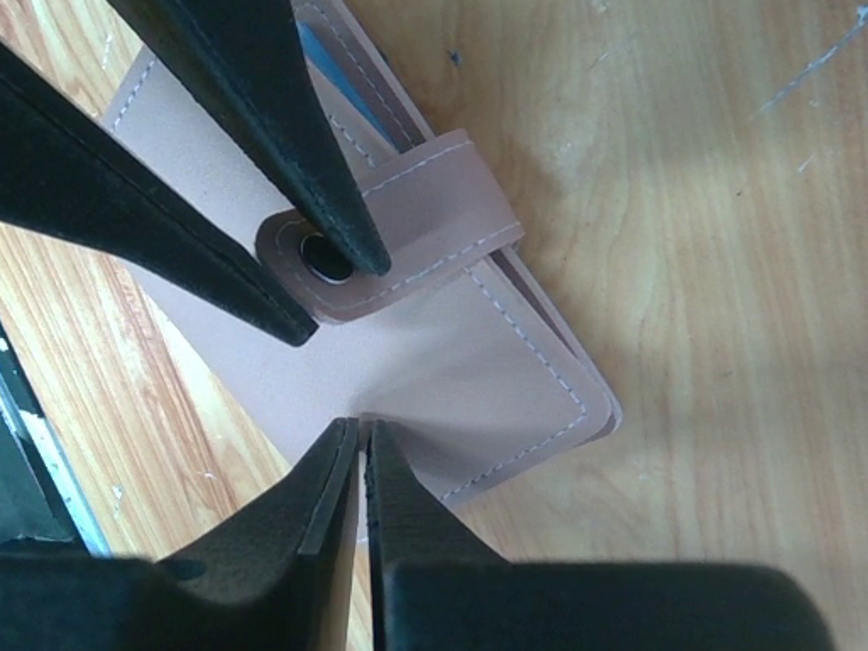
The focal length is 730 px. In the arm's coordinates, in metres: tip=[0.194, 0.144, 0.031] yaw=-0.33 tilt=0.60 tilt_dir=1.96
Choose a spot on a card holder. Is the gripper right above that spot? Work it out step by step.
Card holder: pixel (444, 354)
Spot straight below the gripper: (403, 391)
Error right in the image ≈ 0.017 m
Error up in the image ≈ 0.022 m
Image right, in the arm's axes = (cos(yaw), sin(yaw)) = (cos(-0.33), sin(-0.33)) = (0.946, -0.324)
Image up, in the arm's axes = (-sin(yaw), cos(yaw)) = (0.324, 0.946)
Move = error right * image right + error up * image up = 0.017 * (0.946, -0.324) + 0.022 * (0.324, 0.946) = (0.023, 0.015) m
Goal = tip + move = (0.194, 0.144) + (0.023, 0.015) = (0.217, 0.159) m
Distance to move = sqrt(0.023^2 + 0.015^2) = 0.027 m
Lined up (within 0.02 m)? 0.027 >= 0.02, so no
